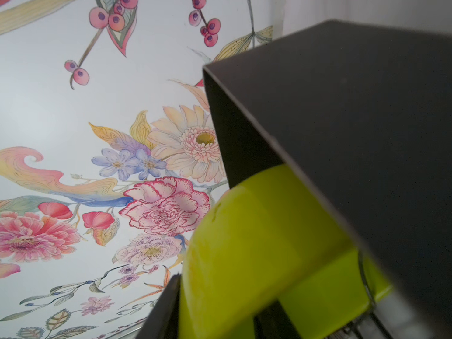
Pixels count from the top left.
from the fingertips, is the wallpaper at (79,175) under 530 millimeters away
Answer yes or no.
Yes
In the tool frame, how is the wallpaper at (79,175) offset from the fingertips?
Left: 155 millimeters, down: 26 millimeters, forward: 149 millimeters
